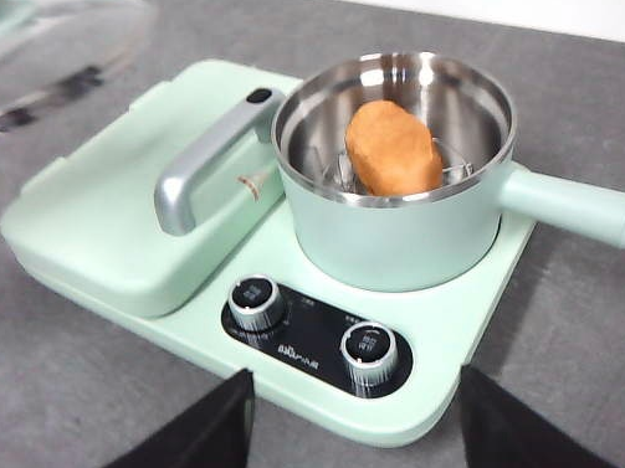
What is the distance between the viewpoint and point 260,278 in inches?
14.48

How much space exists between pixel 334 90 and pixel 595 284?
0.245 m

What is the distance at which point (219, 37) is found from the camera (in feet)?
2.568

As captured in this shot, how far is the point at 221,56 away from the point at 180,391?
1.584ft

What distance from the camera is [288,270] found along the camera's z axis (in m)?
0.399

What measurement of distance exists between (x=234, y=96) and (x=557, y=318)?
1.066 feet

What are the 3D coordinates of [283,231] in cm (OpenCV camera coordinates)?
(-2.1, -0.2, 42.5)

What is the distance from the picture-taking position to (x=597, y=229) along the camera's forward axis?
1.034ft

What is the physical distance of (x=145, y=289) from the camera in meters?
0.369

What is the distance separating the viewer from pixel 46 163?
0.628 meters

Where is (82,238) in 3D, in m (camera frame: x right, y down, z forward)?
(-0.158, 0.004, 0.402)

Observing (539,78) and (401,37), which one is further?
(401,37)

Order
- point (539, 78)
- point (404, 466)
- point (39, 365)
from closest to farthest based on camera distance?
1. point (404, 466)
2. point (39, 365)
3. point (539, 78)

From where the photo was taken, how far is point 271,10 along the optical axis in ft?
2.683

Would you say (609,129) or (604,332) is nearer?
(604,332)

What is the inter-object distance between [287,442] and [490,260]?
0.183 m

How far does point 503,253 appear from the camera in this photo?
15.00 inches

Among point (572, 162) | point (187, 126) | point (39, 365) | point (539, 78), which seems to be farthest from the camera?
point (539, 78)

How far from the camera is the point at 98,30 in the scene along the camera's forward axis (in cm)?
37.0

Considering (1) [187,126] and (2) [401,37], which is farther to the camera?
(2) [401,37]

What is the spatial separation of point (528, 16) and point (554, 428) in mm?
710

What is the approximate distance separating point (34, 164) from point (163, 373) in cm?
33.2

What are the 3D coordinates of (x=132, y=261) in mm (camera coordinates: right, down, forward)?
(-119, 18, 381)
